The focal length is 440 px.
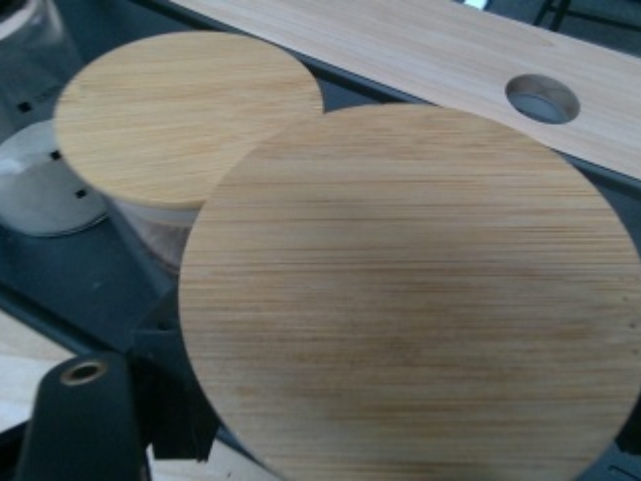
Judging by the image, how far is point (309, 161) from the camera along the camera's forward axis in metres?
0.07

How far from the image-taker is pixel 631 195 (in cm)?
21.3

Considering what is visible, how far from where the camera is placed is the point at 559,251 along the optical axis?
57mm

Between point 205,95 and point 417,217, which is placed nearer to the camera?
point 417,217

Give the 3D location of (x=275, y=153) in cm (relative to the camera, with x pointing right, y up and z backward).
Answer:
(-0.7, 1.4, -6.8)

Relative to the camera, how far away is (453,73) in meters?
0.29

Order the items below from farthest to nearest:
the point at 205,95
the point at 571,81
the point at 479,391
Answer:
the point at 571,81
the point at 205,95
the point at 479,391

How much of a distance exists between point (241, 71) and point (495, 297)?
102mm

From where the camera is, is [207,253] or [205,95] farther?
[205,95]

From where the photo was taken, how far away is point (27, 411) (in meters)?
0.17

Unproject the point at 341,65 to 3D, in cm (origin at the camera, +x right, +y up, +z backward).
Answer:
(1.5, 11.7, -28.9)

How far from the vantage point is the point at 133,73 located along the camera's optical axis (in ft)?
0.41

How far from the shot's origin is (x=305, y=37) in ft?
1.00

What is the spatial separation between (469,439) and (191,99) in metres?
0.11

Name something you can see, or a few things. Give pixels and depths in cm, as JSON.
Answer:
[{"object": "bamboo lid", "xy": [413, 291], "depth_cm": 5.5}]

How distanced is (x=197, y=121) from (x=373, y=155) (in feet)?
0.21

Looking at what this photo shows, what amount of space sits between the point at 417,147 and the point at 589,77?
0.30 meters

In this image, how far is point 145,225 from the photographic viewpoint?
116mm
